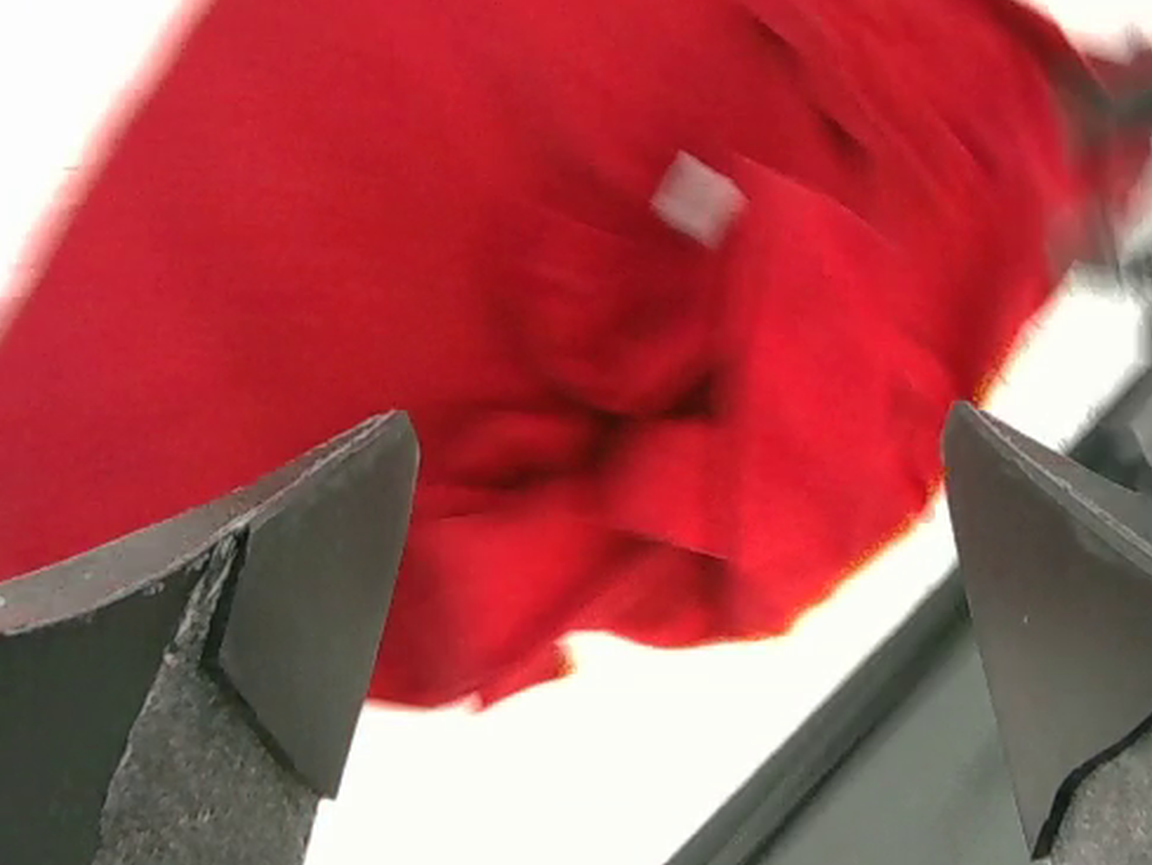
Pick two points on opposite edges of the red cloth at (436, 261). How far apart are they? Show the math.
Real size ≈ 29.7 cm
Endpoints: (148, 94), (898, 530)
Size in the image = √((898 - 148)² + (530 - 94)²) = 868 px
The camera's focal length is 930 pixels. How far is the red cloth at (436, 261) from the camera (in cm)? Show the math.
Distance from the camera = focal length × real size / size in the image = 930 × 29.7 / 868 = 31.8 cm
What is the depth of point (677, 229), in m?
0.357
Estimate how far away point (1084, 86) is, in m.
0.444
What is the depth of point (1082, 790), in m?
0.098
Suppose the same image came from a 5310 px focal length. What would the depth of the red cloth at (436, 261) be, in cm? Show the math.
Distance from the camera = focal length × real size / size in the image = 5310 × 29.7 / 868 = 181.7 cm
